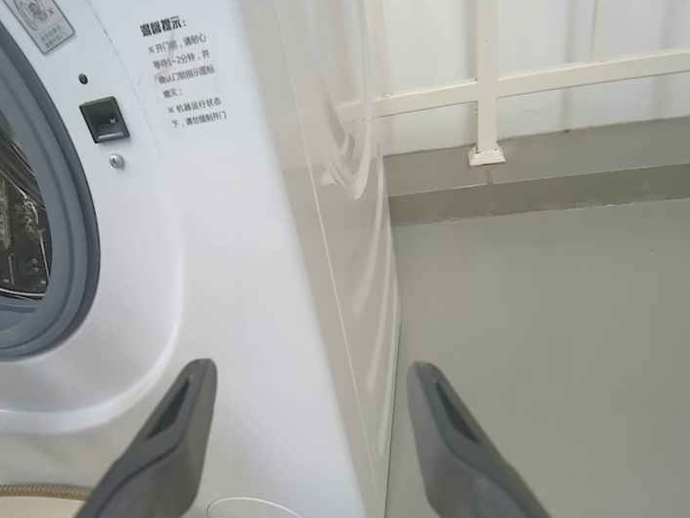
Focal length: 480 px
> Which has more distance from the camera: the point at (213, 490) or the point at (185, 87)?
The point at (213, 490).
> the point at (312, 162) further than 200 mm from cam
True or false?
True.
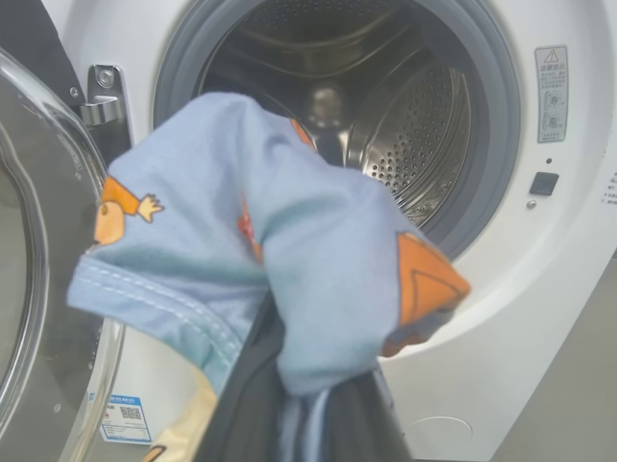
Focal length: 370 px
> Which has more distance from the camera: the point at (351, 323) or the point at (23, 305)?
The point at (23, 305).
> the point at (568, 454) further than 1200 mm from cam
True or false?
False.
